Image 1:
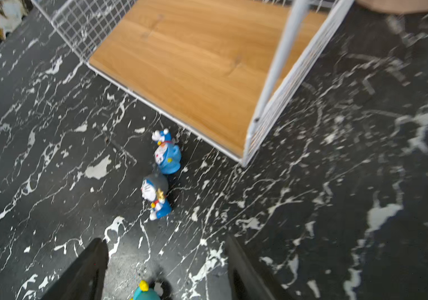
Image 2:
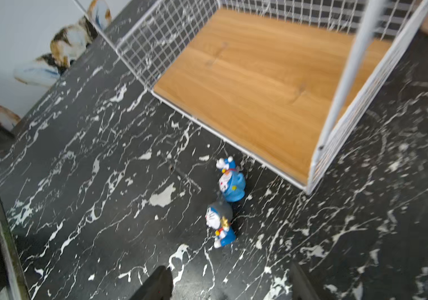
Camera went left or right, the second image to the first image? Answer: Right.
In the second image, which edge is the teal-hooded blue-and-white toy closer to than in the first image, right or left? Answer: Right.
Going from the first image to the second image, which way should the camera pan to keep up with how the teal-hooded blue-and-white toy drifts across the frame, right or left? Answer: Right.
